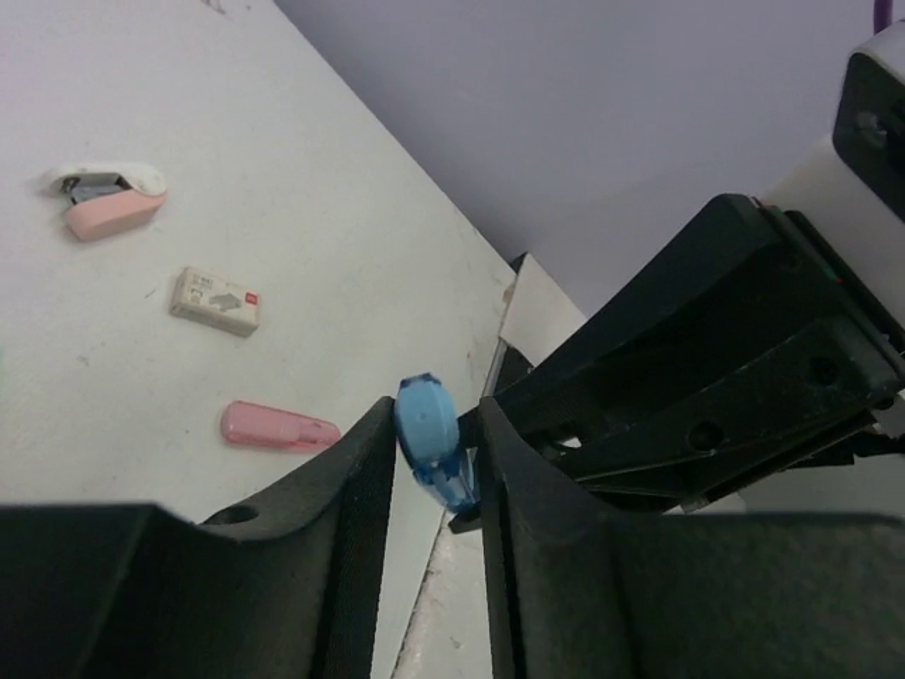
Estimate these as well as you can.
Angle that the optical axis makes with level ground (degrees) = 35 deg
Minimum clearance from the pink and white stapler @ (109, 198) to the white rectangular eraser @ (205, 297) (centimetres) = 3.8cm
